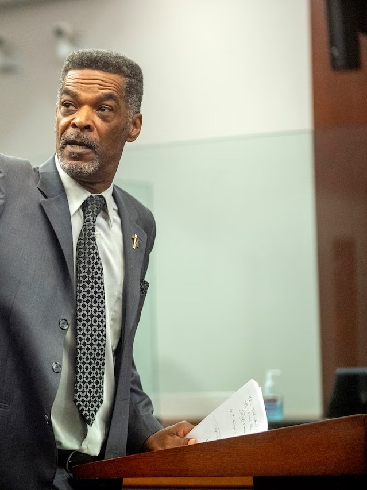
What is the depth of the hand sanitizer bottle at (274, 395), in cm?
651.2
